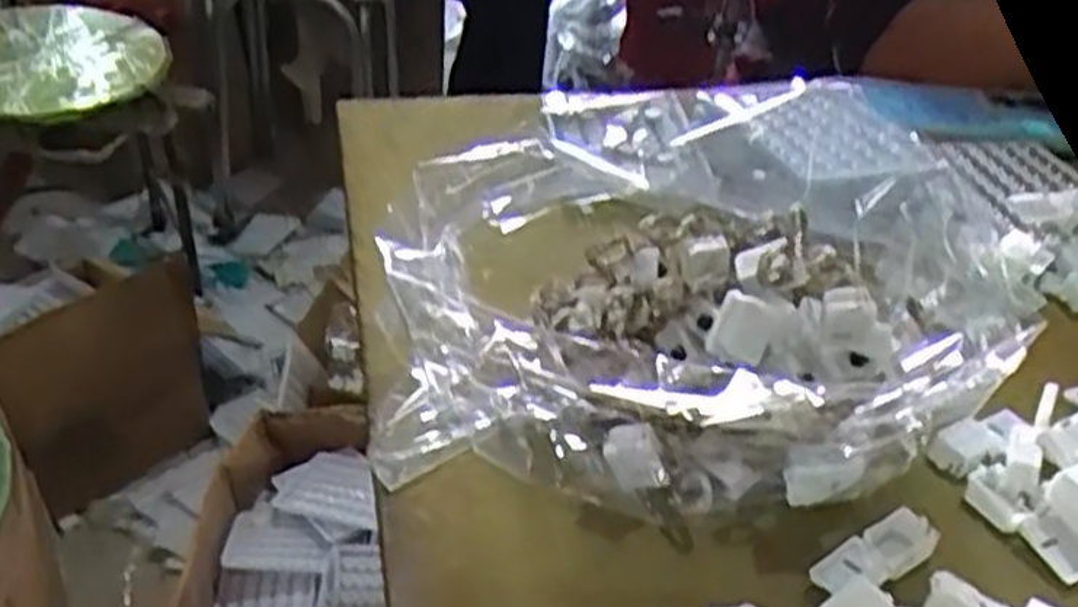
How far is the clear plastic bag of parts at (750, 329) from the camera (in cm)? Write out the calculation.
Edges: (384, 329), (1042, 295)
Physical size ≈ 28.3 cm
Size in the image = √((1042 - 384)² + (329 - 295)²) = 659 px
Focal length ≈ 1060 px
Depth = focal length · physical size / size in the image = 1060 · 28.3 / 659 = 45.5 cm
